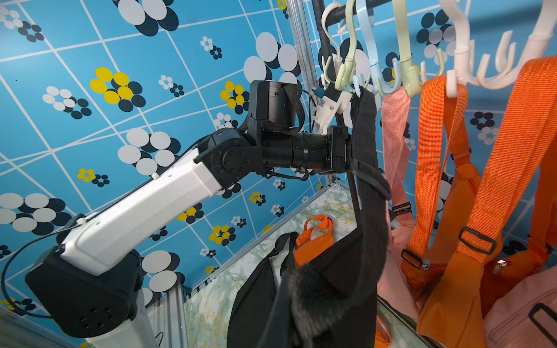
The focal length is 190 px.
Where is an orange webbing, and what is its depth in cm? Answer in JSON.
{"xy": [436, 105], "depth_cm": 23.8}
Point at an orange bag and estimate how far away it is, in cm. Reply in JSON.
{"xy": [310, 248], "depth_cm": 61.1}
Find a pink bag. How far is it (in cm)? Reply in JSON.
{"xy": [513, 330], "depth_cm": 30.3}
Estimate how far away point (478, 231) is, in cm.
22.1
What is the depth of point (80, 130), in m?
0.465
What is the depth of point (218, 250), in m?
0.753
